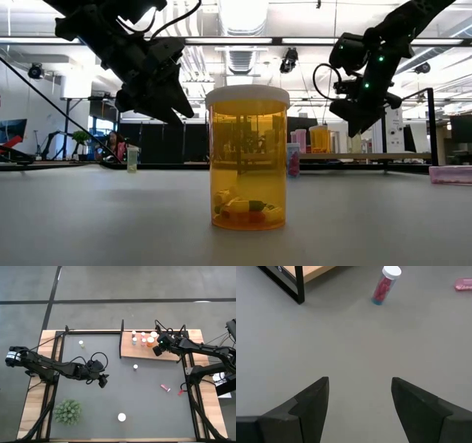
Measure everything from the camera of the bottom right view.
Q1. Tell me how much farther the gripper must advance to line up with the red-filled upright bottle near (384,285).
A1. Roughly 0.166 m ahead of the tips.

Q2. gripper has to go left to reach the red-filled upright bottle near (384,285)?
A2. no

